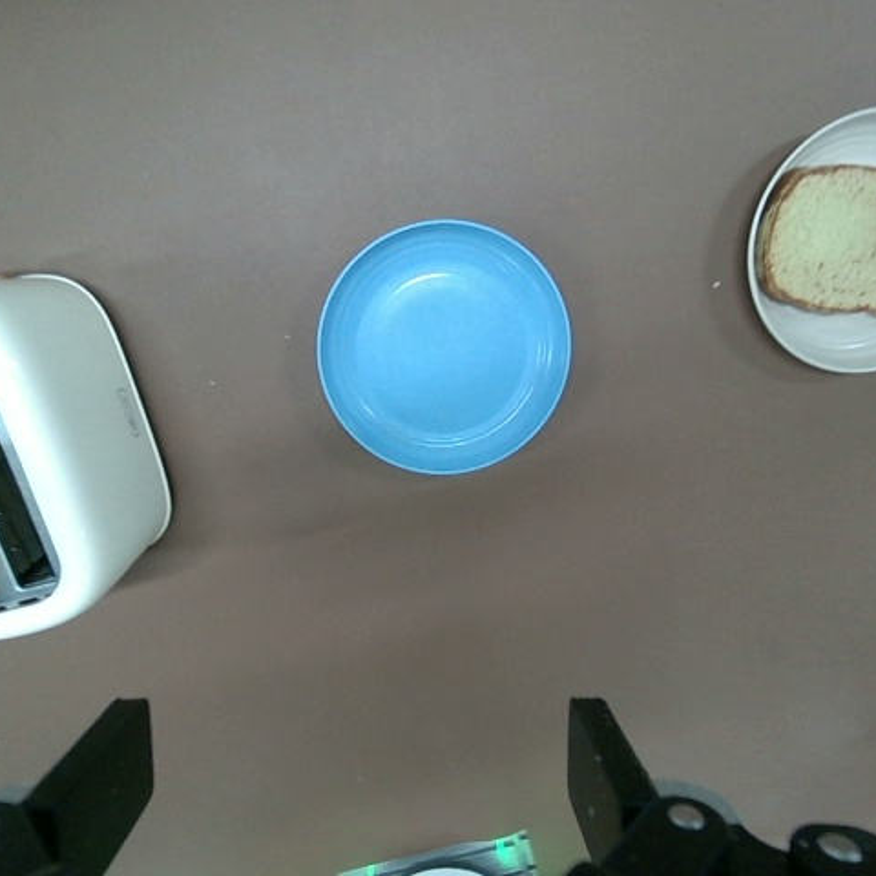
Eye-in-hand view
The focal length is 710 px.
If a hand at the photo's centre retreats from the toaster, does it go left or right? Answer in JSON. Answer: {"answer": "right"}
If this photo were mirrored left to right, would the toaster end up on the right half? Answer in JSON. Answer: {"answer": "yes"}
